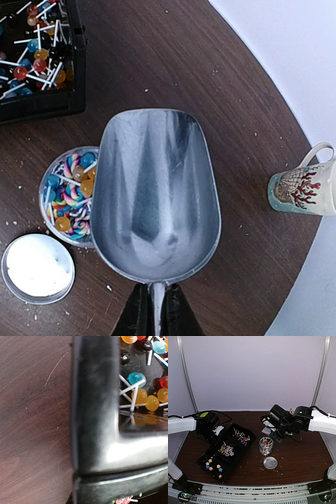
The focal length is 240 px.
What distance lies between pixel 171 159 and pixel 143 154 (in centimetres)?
1.5

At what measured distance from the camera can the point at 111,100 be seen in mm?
301

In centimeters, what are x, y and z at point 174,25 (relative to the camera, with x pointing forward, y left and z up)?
(37.2, -1.5, 25.3)

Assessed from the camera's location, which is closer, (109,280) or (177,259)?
(177,259)

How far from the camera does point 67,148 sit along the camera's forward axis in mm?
268

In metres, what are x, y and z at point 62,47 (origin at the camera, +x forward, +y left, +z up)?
(0.203, 0.106, 0.123)

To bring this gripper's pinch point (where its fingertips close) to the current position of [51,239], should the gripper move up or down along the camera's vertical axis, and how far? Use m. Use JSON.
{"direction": "down", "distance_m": 0.028}

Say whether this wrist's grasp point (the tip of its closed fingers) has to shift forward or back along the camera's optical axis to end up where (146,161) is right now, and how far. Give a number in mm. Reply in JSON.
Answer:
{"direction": "forward", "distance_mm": 37}

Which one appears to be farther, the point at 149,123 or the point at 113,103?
the point at 113,103

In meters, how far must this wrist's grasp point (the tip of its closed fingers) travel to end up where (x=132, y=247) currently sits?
0.03

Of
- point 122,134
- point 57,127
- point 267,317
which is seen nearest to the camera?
point 122,134

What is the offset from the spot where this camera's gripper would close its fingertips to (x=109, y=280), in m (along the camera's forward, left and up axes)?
(0.179, 0.067, -0.089)

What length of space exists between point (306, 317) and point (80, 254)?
0.49 meters

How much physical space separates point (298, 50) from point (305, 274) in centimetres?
51.1

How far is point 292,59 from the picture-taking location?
0.43 meters

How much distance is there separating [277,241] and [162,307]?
0.43 meters

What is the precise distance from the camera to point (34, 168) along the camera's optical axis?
0.24 m

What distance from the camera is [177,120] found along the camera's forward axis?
0.449ft

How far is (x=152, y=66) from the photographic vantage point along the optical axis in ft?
1.11

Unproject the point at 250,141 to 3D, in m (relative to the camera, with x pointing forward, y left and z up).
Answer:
(0.418, -0.151, 0.048)

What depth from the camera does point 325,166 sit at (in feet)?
1.07

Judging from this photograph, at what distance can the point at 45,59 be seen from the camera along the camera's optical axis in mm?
203

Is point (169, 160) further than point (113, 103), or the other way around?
point (113, 103)

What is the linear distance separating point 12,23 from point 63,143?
0.16m

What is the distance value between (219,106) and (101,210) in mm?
332

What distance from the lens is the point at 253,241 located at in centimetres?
39.5

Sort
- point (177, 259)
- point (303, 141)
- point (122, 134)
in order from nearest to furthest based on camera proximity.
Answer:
point (177, 259) → point (122, 134) → point (303, 141)
